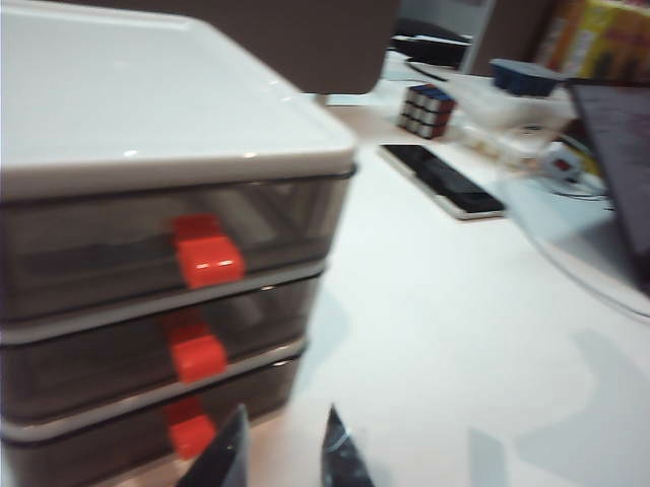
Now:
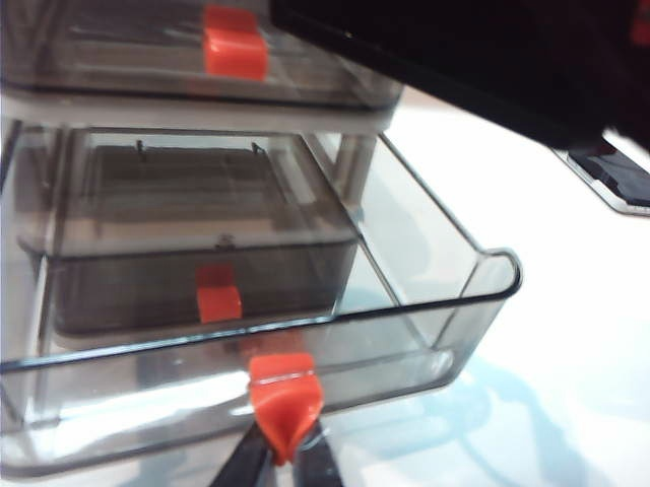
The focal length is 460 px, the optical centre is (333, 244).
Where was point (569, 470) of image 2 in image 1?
[497, 451]
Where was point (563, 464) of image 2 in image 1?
[493, 448]
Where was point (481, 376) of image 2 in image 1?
[425, 399]
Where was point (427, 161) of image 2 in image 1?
hidden
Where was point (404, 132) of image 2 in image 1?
hidden
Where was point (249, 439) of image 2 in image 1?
on the gripper
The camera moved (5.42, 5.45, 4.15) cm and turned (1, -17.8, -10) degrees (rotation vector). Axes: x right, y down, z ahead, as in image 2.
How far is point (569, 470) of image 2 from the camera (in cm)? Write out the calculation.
Match in image 1: (497, 451)
Lens distortion: small
With the camera's turn undone = (497, 451) rotated by (-1, 17.8, 10) degrees = (636, 541)
Shift in y = 541 - 470 = 71 px
Pixels from centre = 541 - 244 = 297 px
Depth = (focal length * move down - pixels from centre * move ahead) / shift = (460 * 5.45 - 297 * 4.15) / 71 = (2507 - 1232.55) / 71 = 1274.45 / 71 = 17.9 cm
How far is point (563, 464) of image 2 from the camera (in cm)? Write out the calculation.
Match in image 1: (493, 448)
Lens distortion: small
With the camera's turn undone = (493, 448) rotated by (-1, 17.8, 10) degrees = (631, 536)
Shift in y = 536 - 464 = 72 px
Pixels from centre = 536 - 244 = 292 px
Depth = (focal length * move down - pixels from centre * move ahead) / shift = (460 * 5.45 - 292 * 4.15) / 72 = (2507 - 1211.8) / 72 = 1295.2 / 72 = 18.0 cm
